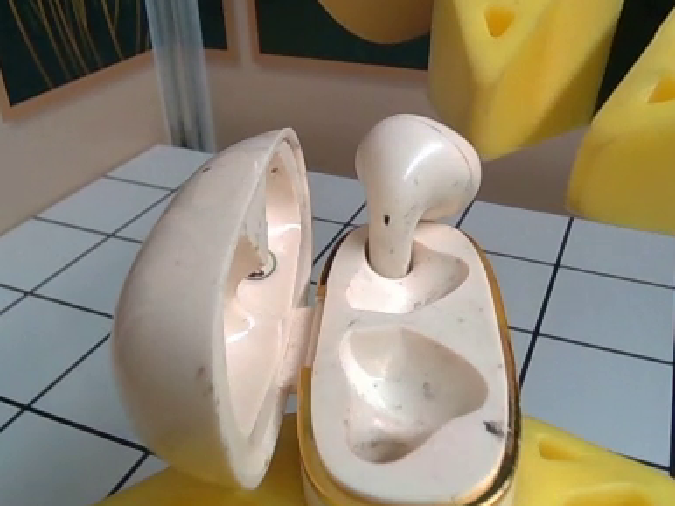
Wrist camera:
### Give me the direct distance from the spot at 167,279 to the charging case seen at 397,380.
Around 0.028 m

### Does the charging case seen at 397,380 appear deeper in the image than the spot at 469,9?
Nope

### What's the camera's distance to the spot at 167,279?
Around 0.068 m

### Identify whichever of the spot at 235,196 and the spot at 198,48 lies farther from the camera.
The spot at 198,48

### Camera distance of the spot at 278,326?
Around 0.082 m

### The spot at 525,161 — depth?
Around 0.721 m

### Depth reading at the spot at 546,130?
Around 0.124 m

